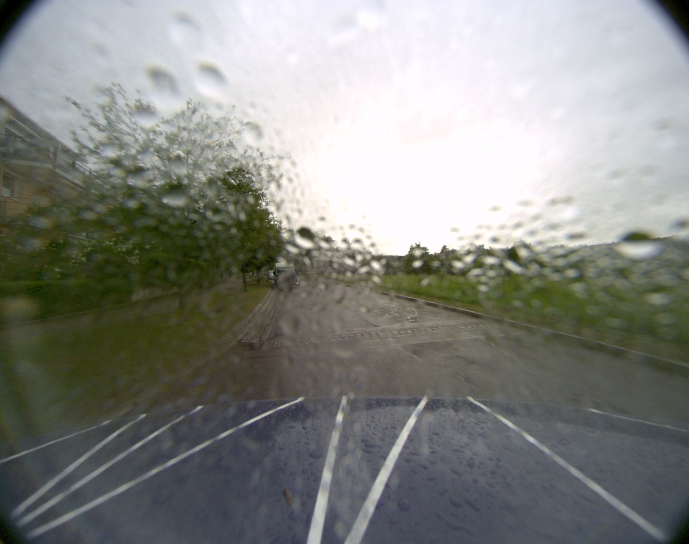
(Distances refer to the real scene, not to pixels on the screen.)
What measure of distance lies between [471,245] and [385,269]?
761 inches

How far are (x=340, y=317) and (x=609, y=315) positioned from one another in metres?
7.15

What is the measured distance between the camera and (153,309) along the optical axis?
9770 millimetres

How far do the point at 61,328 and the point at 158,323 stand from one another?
277 centimetres

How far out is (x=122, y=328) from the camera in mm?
5868

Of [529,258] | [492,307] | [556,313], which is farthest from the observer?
[529,258]

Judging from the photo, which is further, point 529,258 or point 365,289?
point 529,258

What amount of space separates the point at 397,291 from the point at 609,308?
8.77 m

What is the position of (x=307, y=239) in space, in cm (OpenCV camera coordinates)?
(-663, -599, 4140)

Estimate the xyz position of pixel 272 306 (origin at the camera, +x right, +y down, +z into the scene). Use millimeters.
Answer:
(-3479, 1491, 11406)

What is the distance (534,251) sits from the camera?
47797 millimetres

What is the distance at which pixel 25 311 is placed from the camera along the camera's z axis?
6.73 metres

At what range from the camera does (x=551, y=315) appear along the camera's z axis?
6.40 meters

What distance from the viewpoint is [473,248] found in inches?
1911

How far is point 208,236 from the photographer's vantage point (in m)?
6.34

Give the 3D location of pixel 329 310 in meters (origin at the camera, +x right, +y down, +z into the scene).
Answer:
(-0.67, 1.48, 9.98)

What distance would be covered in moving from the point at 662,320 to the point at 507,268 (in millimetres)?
44149

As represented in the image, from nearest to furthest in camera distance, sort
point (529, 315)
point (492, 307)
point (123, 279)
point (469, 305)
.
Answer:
1. point (529, 315)
2. point (492, 307)
3. point (469, 305)
4. point (123, 279)

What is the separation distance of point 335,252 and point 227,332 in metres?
39.0

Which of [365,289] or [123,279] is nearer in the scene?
[123,279]

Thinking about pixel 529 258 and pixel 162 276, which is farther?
pixel 529 258

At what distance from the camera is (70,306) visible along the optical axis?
7754mm

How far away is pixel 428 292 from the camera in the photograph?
12731mm
